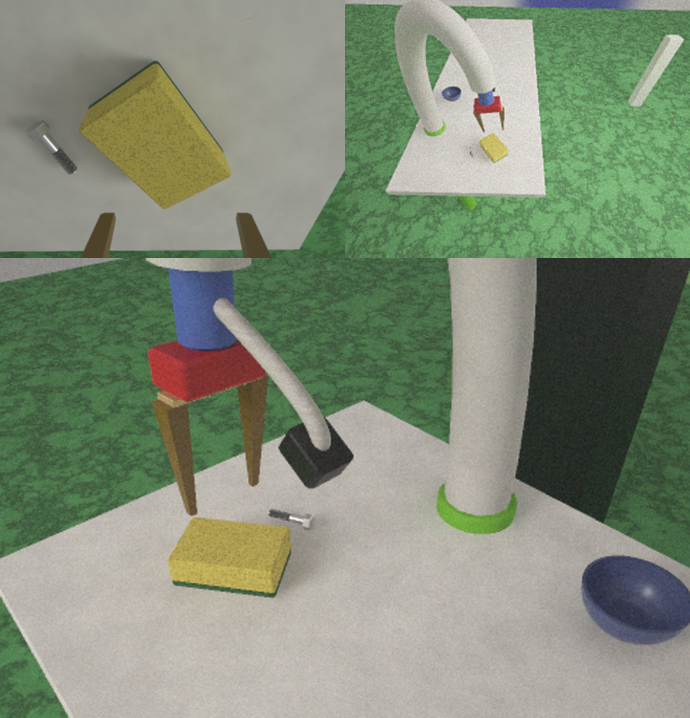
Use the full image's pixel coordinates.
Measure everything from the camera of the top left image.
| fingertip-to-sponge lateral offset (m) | 0.014 left |
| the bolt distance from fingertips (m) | 0.132 |
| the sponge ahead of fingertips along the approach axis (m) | 0.064 |
